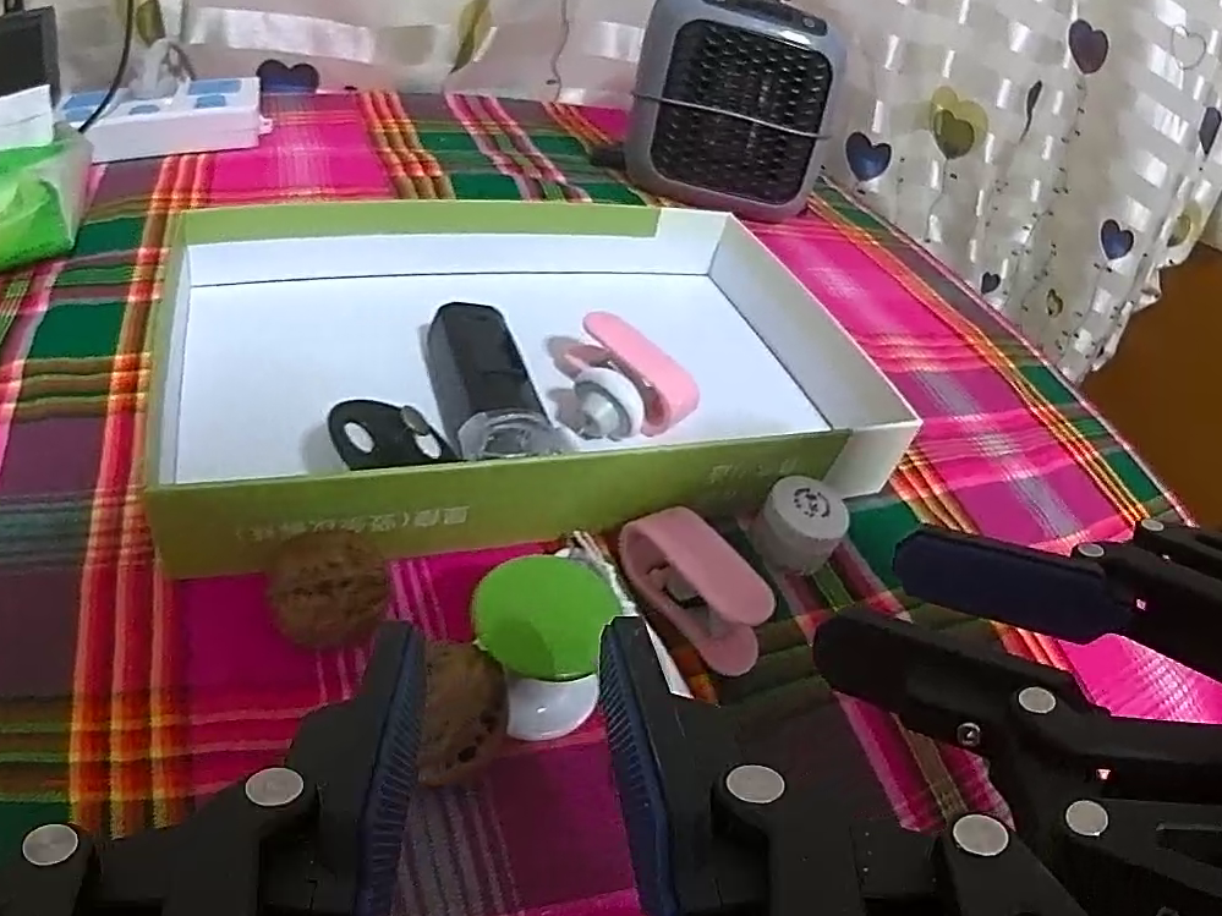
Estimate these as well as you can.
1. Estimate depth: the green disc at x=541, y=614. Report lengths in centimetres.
roughly 16.1 centimetres
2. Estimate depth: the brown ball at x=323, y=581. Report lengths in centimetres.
roughly 16.6 centimetres
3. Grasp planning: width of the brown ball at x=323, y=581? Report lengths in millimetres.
roughly 28 millimetres
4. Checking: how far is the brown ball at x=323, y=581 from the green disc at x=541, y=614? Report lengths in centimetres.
roughly 5.0 centimetres
